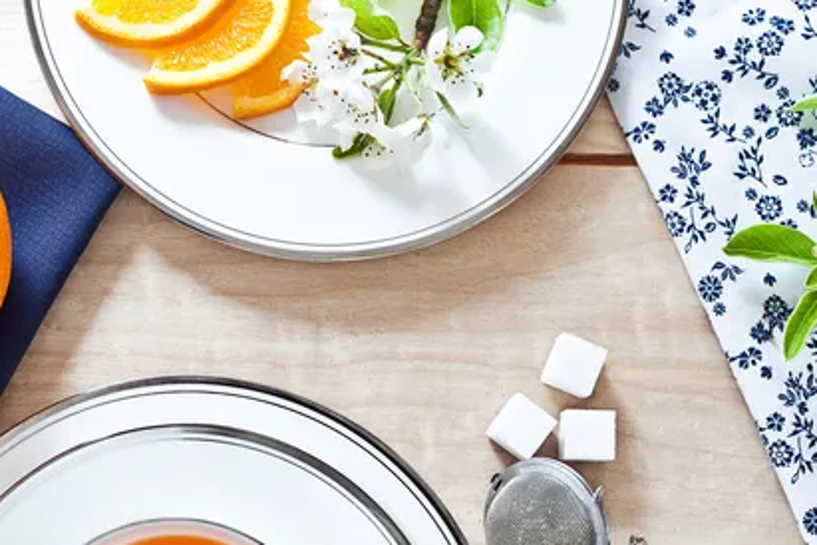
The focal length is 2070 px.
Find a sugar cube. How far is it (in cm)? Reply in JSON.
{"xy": [521, 426], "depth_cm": 61.1}
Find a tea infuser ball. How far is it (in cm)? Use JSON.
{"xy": [555, 534], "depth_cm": 60.5}
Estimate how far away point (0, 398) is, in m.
0.613
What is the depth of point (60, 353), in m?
0.615
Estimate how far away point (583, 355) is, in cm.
61.4
